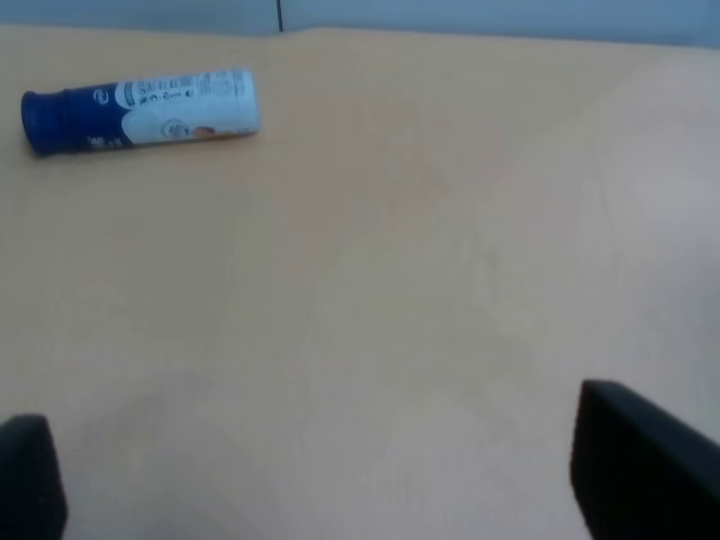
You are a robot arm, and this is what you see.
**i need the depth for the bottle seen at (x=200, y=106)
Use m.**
0.535 m.

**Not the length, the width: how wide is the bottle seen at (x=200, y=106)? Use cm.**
4.7 cm.

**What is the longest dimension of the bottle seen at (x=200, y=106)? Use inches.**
6.9 in.

